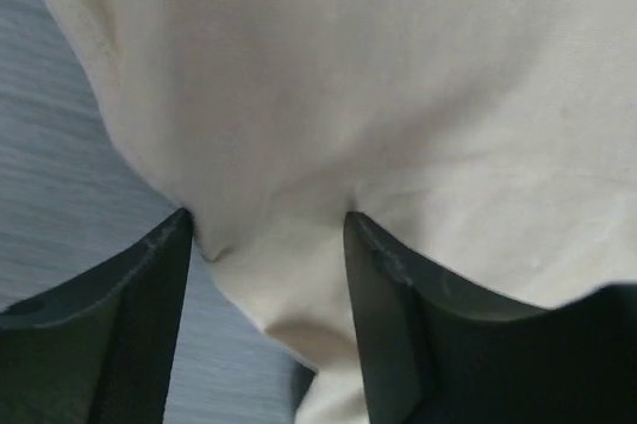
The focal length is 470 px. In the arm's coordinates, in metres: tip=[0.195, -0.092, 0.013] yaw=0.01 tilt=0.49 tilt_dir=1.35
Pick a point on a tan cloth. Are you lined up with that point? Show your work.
Tan cloth: pixel (424, 54)
Where the gripper would land: (269, 217)
Gap right in the image ~ 0.046 m
Gap up in the image ~ 0.052 m
Image right, in the arm's axes = (cos(yaw), sin(yaw)) = (cos(0.01), sin(0.01)) = (1.000, 0.010)
Image up, in the arm's axes = (-sin(yaw), cos(yaw)) = (-0.010, 1.000)
Move = gap right * image right + gap up * image up = 0.046 * (1.000, 0.010) + 0.052 * (-0.010, 1.000) = (0.045, 0.052) m
Target = tip + move = (0.195, -0.092) + (0.045, 0.052) = (0.240, -0.040) m
Length of the move = sqrt(0.045**2 + 0.052**2) = 0.069 m
Lined up (within 0.02 m)? 0.069 >= 0.02, so no
